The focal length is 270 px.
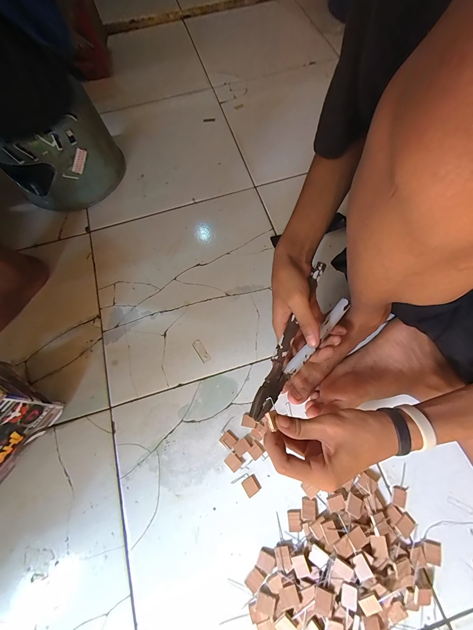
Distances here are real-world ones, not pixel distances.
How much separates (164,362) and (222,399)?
0.421 ft

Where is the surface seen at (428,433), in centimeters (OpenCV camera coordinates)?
(19.2, 11.9, 26.9)

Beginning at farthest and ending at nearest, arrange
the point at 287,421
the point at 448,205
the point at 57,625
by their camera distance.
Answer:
1. the point at 57,625
2. the point at 287,421
3. the point at 448,205

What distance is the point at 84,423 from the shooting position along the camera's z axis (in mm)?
465

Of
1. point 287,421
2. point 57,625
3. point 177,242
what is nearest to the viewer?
point 287,421

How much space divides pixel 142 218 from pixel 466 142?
0.63 m

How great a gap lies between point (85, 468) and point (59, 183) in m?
0.56

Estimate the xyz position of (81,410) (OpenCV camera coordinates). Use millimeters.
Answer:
(-273, 169, 473)

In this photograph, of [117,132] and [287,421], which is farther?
[117,132]

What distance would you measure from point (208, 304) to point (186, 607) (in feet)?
1.50

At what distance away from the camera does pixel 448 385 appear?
406mm

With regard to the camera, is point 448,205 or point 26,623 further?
point 26,623

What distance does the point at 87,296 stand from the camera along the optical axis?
0.56 metres

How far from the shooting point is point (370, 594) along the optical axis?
0.34 meters

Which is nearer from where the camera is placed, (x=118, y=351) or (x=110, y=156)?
(x=118, y=351)

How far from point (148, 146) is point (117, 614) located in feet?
3.06

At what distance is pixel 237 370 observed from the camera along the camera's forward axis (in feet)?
1.60

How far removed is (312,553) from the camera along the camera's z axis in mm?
374

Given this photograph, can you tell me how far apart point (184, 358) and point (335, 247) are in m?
0.36

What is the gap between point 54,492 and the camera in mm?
427

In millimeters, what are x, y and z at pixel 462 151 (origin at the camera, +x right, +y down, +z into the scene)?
(74, -54, 88)

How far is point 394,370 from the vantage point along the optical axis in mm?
414

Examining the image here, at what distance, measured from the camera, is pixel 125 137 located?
0.73 metres
